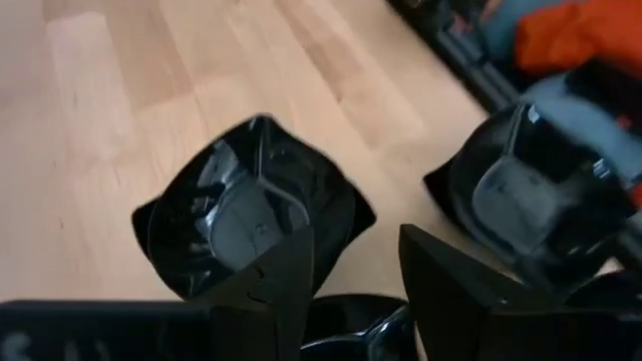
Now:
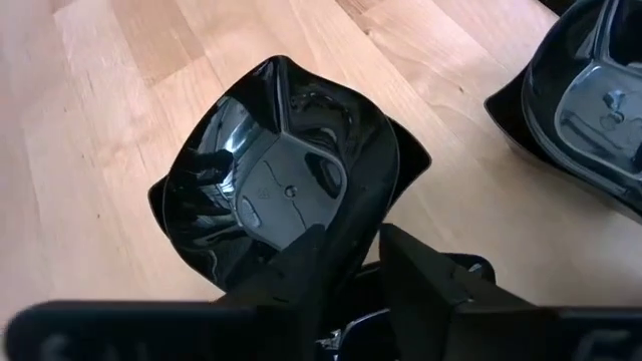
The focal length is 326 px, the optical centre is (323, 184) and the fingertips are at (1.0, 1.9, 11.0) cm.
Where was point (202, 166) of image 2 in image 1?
[196, 199]
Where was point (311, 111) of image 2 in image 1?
[285, 165]
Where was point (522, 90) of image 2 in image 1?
[450, 173]
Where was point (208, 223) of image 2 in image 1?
[194, 249]
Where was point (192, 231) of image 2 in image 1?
[176, 255]
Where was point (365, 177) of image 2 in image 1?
[330, 222]
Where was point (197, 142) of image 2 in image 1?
[195, 178]
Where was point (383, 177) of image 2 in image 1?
[343, 224]
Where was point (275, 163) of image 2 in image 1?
[249, 204]
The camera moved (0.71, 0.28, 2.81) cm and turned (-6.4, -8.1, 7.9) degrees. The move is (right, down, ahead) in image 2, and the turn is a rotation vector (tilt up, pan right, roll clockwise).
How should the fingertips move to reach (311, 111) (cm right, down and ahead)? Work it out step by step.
In image 1: (285, 165)
Lens distortion: small
Corrected for the turn = (285, 165) rotated by (6.4, 8.1, -7.9) degrees = (326, 131)
Parallax in y = 131 - 111 = 20 px
Pixels from centre = 131 - 184 = -53 px
Depth = (focal length * move down - pixels from centre * move ahead) / parallax = (326 * 0.28 - (-53) * 2.81) / 20 = (91.28 - (-148.93)) / 20 = 240.21 / 20 = 12.0 cm
Right of the camera = (x - centre x) * depth / focal length = (311 - 323) * 12.0 / 326 = -0.4 cm
Down from the camera = (y - centre y) * depth / focal length = (111 - 184) * 12.0 / 326 = -2.7 cm
From the fingertips = (right, down, depth) - fingertips = (-0.4, -2.7, 12.0) - (1.0, 1.9, 11.0) = (-1.4, -4.6, 1.0) cm
Between the fingers? no
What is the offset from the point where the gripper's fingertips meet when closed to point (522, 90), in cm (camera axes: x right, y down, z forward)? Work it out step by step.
In image 1: (450, 173)
Lens distortion: small
Corrected for the turn = (450, 173) rotated by (6.4, 8.1, -7.9) degrees = (503, 112)
Parallax in y = 112 - 90 = 22 px
Pixels from centre = 112 - 184 = -72 px
Depth = (focal length * move down - pixels from centre * move ahead) / parallax = (326 * 0.28 - (-72) * 2.81) / 22 = (91.28 - (-202.32)) / 22 = 293.6 / 22 = 13.3 cm
Right of the camera = (x - centre x) * depth / focal length = (522 - 323) * 13.3 / 326 = 8.1 cm
Down from the camera = (y - centre y) * depth / focal length = (90 - 184) * 13.3 / 326 = -3.8 cm
From the fingertips = (right, down, depth) - fingertips = (8.1, -3.8, 13.3) - (1.0, 1.9, 11.0) = (7.1, -5.7, 2.3) cm
Between the fingers? no
